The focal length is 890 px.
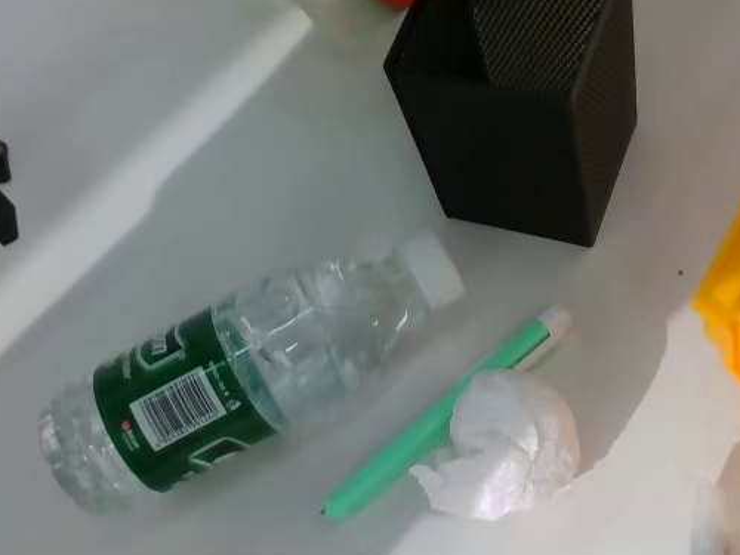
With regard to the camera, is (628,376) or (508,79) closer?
(628,376)

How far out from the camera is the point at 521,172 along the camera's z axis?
1.183ft

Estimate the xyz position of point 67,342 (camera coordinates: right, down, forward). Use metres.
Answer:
(-0.149, 0.032, 0.450)

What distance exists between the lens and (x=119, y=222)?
47.9 cm

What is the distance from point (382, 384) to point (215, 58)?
23.5 centimetres

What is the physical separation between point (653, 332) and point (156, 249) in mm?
248

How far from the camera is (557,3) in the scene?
360mm

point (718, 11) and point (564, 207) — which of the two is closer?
point (564, 207)

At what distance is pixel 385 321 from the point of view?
1.204ft

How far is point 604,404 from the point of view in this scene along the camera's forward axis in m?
0.36

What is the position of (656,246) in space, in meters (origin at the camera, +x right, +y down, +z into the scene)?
(0.123, -0.013, 0.383)

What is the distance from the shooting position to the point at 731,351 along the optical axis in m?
0.30

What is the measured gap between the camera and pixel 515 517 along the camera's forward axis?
1.139 ft

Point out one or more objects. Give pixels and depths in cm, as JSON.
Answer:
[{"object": "bottle", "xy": [246, 369], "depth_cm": 35.0}, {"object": "art knife", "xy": [437, 419], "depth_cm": 35.9}, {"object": "paper ball", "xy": [509, 443], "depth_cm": 31.8}]

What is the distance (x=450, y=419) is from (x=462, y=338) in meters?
0.04

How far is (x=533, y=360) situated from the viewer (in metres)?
0.37

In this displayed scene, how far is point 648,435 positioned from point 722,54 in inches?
7.54
